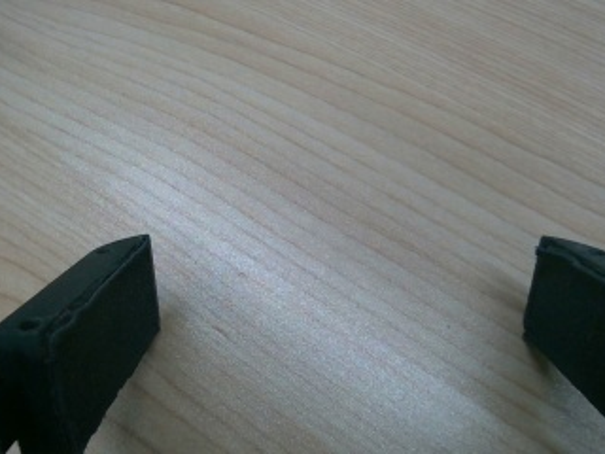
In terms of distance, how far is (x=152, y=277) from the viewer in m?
0.082

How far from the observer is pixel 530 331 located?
95 mm

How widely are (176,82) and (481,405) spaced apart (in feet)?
0.419

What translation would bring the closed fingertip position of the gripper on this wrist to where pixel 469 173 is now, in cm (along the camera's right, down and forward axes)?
(3.9, -2.2, 0.6)

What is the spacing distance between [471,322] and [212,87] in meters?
0.105

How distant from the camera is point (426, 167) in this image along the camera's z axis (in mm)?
120

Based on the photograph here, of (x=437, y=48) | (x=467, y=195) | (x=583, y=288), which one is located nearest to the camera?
(x=583, y=288)

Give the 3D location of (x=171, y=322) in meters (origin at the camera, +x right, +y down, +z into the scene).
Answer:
(-0.032, 0.023, 0.100)

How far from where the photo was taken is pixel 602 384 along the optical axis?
0.069 m

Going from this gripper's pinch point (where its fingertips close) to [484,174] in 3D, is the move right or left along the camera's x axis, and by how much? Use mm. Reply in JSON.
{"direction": "right", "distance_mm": 43}

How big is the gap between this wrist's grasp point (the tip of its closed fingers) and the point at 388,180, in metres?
0.026

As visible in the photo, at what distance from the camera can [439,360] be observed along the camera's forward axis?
0.096 metres

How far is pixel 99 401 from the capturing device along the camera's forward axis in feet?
0.206

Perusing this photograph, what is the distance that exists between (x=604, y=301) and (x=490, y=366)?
35mm

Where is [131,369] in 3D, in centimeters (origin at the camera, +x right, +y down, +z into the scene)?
(-3.1, 2.6, 7.5)

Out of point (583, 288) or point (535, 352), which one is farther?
point (535, 352)

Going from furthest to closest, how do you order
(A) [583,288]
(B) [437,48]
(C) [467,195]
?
1. (B) [437,48]
2. (C) [467,195]
3. (A) [583,288]

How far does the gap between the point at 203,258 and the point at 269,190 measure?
0.027 meters

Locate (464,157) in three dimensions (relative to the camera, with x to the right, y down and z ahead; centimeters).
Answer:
(4.8, -2.0, 12.1)

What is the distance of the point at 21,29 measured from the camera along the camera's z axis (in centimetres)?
14.8

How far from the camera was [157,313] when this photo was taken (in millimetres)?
97

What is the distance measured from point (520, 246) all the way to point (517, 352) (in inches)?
1.10

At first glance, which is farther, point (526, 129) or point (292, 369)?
point (526, 129)

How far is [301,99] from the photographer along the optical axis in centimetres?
13.2

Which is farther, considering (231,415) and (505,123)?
(505,123)

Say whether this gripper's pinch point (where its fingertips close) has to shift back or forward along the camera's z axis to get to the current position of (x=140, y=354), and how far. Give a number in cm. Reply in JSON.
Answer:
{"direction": "back", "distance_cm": 3.3}

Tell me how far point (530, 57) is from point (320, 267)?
0.106m
